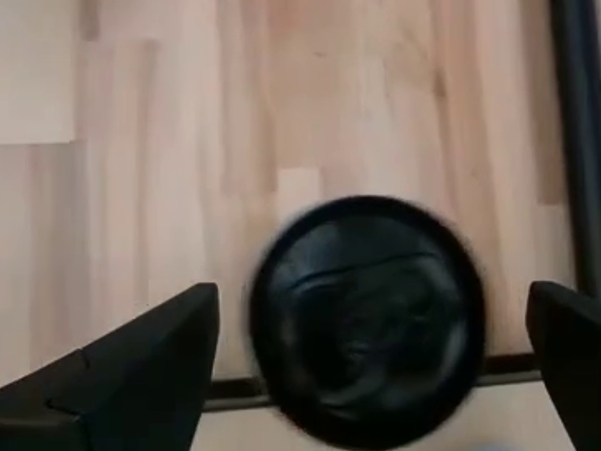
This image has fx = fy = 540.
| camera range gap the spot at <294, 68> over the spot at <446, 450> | 49 mm. |
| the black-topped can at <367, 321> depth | 247 mm. |
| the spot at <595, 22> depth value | 273 mm. |
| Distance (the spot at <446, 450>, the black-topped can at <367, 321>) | 64 mm. |
